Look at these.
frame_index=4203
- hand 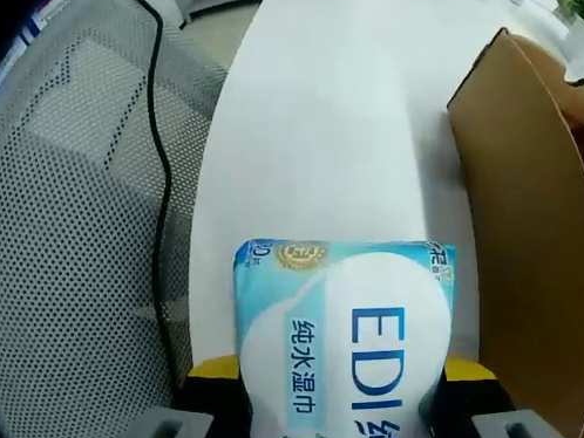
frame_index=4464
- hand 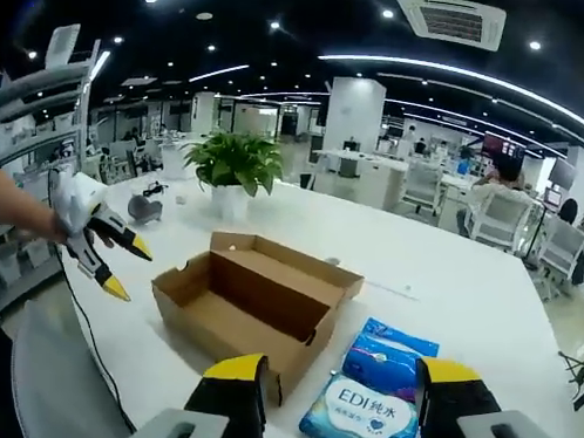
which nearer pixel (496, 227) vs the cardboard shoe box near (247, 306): The cardboard shoe box near (247, 306)
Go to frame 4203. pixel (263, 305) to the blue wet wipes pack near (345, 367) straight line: 3.3 cm
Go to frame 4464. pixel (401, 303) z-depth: 49.9 cm
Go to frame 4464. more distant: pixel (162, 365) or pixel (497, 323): Pixel (497, 323)
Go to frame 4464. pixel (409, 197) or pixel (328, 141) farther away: Pixel (328, 141)
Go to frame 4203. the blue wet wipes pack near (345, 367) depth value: 6.5 cm
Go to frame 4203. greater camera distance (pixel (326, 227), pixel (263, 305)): Pixel (326, 227)
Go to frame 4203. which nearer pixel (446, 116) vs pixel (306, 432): Pixel (306, 432)
